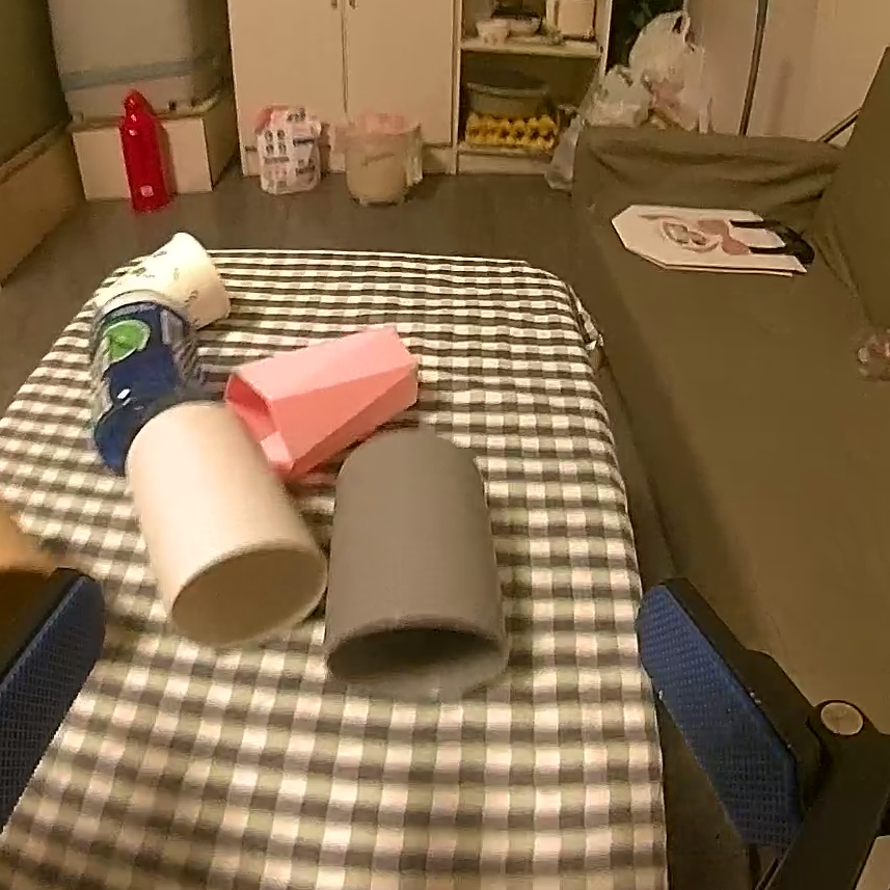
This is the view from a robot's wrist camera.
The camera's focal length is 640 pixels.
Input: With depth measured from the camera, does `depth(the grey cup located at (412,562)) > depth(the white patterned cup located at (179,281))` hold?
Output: no
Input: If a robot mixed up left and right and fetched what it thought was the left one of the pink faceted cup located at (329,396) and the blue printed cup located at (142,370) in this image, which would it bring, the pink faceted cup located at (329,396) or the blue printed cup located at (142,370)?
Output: the pink faceted cup
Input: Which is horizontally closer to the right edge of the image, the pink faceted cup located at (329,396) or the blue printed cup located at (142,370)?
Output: the pink faceted cup
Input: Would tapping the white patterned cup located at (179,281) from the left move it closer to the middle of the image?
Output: yes
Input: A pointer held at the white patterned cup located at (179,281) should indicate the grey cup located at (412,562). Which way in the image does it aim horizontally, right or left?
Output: right
